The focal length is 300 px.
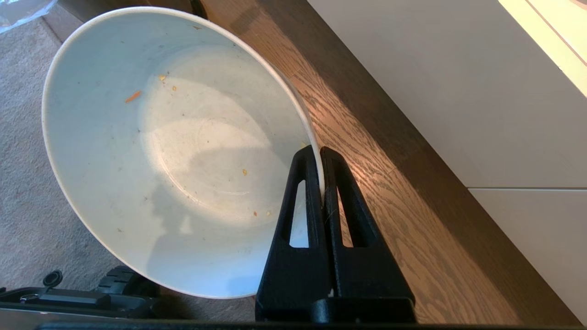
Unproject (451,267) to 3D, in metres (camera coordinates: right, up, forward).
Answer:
(0.346, -0.222, 0.649)

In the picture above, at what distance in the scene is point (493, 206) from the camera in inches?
20.03

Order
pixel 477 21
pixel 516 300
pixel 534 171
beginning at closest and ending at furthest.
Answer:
1. pixel 477 21
2. pixel 534 171
3. pixel 516 300

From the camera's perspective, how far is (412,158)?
664 mm

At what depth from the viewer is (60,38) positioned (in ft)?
2.296

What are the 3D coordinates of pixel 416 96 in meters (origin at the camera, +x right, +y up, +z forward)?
(0.200, 0.114, 0.482)

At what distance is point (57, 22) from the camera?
705 millimetres

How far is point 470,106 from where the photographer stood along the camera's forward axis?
38.7 centimetres

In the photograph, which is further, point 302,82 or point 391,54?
point 302,82

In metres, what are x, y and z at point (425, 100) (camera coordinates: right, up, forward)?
(0.209, 0.105, 0.467)

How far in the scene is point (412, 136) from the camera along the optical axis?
66.8 cm

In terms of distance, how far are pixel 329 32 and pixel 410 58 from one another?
32.3cm

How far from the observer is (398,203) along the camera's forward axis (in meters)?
0.658

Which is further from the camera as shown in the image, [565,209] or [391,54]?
[391,54]

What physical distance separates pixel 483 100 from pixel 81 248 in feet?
2.629

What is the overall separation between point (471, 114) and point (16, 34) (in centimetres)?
97.6

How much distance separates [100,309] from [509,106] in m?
0.599

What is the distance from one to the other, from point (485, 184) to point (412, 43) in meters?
0.263

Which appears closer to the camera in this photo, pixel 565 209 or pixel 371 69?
pixel 565 209

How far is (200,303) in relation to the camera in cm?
62.7

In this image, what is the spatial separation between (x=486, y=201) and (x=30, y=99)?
0.990 metres

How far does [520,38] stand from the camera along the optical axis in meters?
0.269

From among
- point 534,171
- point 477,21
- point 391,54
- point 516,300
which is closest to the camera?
point 477,21
